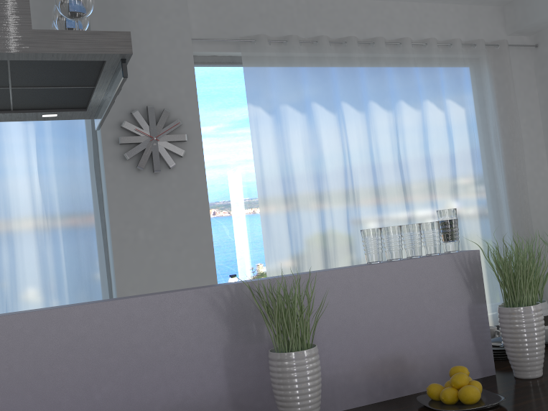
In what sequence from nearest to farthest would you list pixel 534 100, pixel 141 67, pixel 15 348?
pixel 15 348 < pixel 141 67 < pixel 534 100

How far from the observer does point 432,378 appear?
2.16 metres

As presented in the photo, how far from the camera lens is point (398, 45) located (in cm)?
586

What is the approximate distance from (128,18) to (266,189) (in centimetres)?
168

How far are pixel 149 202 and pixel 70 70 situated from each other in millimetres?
2699

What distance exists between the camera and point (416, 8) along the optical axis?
597 cm

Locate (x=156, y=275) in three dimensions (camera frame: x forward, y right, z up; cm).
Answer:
(471, -86, -52)

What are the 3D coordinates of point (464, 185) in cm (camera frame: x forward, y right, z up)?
(591, 178, 18)

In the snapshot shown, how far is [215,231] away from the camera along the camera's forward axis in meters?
5.19

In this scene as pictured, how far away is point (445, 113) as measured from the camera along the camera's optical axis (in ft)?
19.2

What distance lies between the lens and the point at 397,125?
5.71 m

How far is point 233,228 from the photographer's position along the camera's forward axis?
5252mm

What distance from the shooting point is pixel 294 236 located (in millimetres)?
5229

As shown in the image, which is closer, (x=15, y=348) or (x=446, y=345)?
(x=15, y=348)

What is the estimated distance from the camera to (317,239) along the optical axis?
5269 millimetres

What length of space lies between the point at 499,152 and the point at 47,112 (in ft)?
15.2

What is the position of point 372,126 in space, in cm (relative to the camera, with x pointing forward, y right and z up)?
(562, 87, 70)

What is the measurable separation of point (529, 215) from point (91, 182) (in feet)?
13.3

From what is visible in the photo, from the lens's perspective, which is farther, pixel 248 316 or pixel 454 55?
pixel 454 55

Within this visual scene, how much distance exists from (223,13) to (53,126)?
167cm

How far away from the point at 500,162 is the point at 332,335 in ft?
14.9

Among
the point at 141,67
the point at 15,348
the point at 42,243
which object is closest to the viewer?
the point at 15,348

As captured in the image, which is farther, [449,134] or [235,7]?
[449,134]
